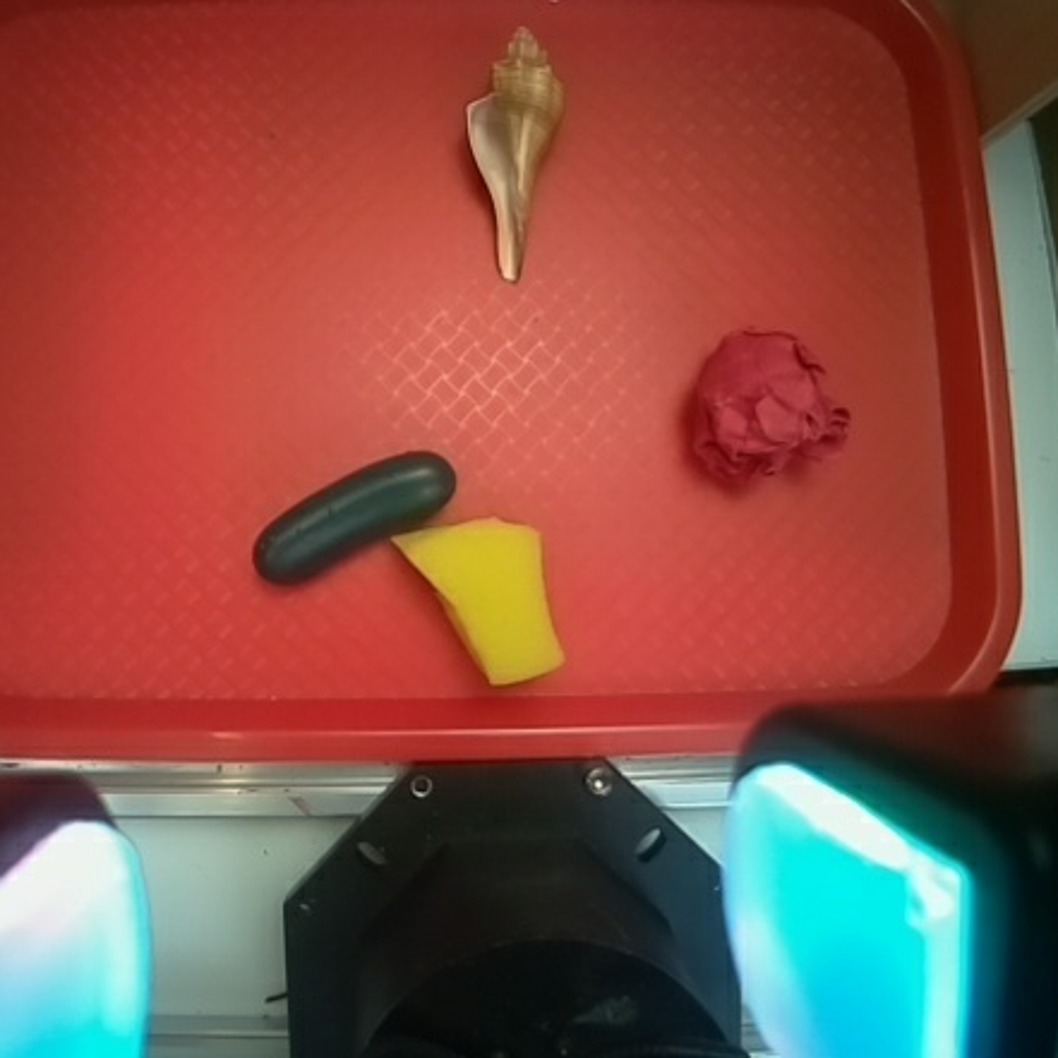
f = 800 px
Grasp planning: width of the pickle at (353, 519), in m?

Approx. 0.023 meters.

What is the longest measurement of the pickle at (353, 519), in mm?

Approx. 71 millimeters.

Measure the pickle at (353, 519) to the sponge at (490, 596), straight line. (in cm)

Approx. 5.0 centimeters.

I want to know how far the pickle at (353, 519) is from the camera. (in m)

Approx. 0.255 meters.

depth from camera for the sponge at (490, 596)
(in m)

Approx. 0.244 meters.

